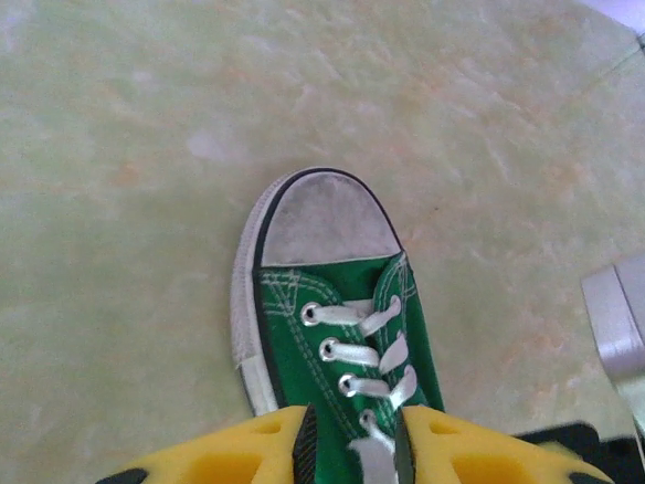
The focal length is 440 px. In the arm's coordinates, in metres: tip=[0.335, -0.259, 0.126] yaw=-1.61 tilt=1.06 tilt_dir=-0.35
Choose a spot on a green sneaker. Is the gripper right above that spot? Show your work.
Green sneaker: at (330, 336)
Going straight down, the gripper lands at: (228, 437)
Error right in the picture ≈ 0.028 m
Error up in the picture ≈ 0.039 m
Picture right, in the arm's axes = (cos(yaw), sin(yaw)) = (cos(-1.61), sin(-1.61)) = (-0.039, -0.999)
Picture up, in the arm's axes = (-sin(yaw), cos(yaw)) = (0.999, -0.039)
Move = error right × picture right + error up × picture up = 0.028 × (-0.039, -0.999) + 0.039 × (0.999, -0.039) = (0.038, -0.029) m
New position = tip + move = (0.335, -0.259) + (0.038, -0.029) = (0.373, -0.288) m
Distance to move = √(0.038² + (-0.029)²) = 0.048 m
Lined up (within 0.02 m)? 0.048 ≥ 0.02, so no
